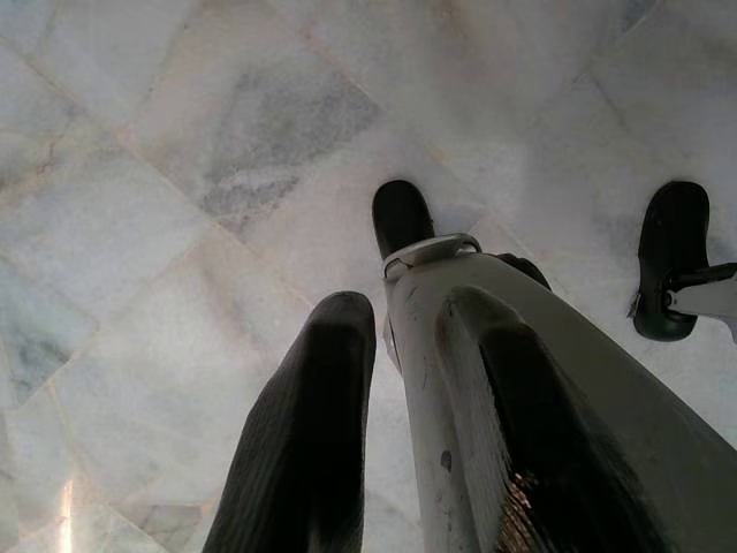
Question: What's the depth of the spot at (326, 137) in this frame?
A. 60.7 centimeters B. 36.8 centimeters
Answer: A

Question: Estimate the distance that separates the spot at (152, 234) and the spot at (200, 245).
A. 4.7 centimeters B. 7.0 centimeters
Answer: B

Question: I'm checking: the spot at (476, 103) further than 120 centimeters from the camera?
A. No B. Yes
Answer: A

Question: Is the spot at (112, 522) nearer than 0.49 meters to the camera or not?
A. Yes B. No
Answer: B

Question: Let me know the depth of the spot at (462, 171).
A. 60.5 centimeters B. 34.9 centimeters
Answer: A

